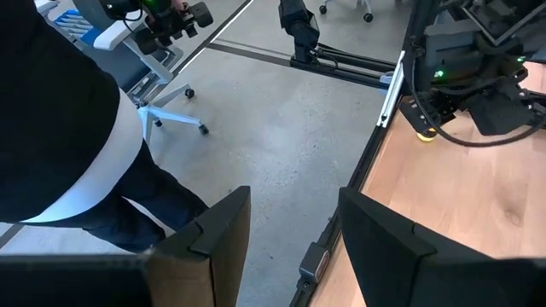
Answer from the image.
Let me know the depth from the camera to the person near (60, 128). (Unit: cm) 53.3 cm
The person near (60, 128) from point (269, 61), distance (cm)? 174.6 cm
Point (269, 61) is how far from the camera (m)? 2.111 m
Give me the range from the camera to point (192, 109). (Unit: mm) 1940 mm
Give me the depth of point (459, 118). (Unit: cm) 55.9 cm
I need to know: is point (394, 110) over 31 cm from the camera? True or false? True
